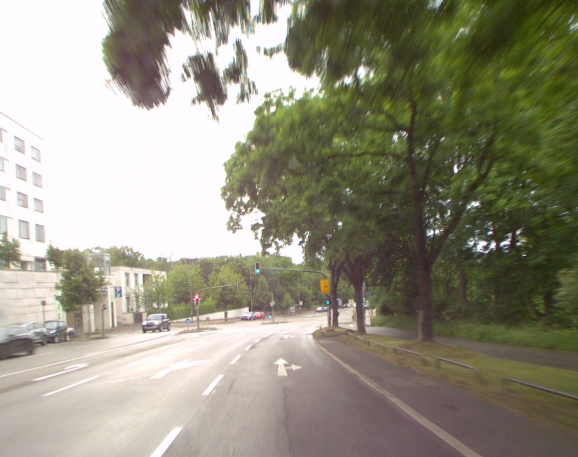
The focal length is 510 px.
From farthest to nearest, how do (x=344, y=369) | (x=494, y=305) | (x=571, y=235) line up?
(x=494, y=305) > (x=571, y=235) > (x=344, y=369)

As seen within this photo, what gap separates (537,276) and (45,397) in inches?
992

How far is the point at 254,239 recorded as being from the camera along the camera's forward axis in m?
31.9

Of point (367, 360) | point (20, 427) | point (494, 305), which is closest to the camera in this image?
point (20, 427)

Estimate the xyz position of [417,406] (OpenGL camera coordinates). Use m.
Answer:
(1.99, -2.73, -7.75)

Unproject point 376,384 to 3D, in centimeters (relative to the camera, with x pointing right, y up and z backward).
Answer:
(177, -317, -1030)

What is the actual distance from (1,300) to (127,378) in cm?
3333

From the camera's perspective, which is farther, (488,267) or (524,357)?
(488,267)

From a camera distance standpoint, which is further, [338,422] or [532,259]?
[532,259]

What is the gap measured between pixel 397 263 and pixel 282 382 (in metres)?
28.1

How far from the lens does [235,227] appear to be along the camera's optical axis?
94.5 feet

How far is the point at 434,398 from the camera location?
8402mm

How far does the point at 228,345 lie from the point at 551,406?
19.8 m

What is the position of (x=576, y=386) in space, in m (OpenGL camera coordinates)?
(4.40, -2.41, -7.81)

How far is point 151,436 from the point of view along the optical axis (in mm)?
6258

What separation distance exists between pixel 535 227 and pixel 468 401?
60.8 ft

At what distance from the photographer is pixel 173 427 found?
22.0ft

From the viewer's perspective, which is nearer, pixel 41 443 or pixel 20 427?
pixel 41 443

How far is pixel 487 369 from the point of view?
1073 centimetres

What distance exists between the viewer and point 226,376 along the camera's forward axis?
12.6 m

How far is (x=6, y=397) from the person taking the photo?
32.0ft

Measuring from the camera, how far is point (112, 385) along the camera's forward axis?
36.7 feet

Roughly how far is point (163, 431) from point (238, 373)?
21.7 feet
